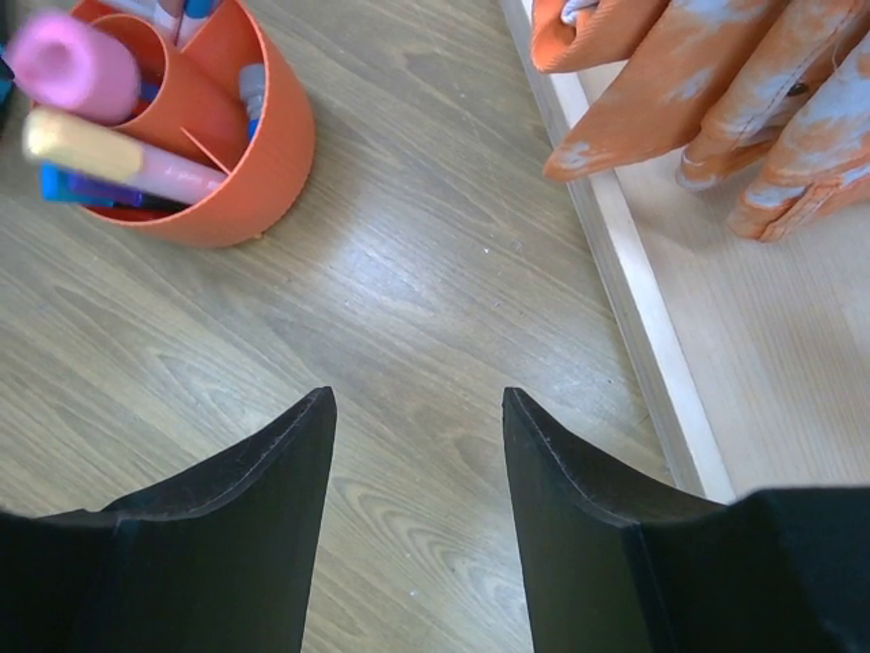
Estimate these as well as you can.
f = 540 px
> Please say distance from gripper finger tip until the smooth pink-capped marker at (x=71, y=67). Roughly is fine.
9 inches
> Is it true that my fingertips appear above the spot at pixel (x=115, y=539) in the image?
yes
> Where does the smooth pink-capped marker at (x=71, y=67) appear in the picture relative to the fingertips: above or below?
above
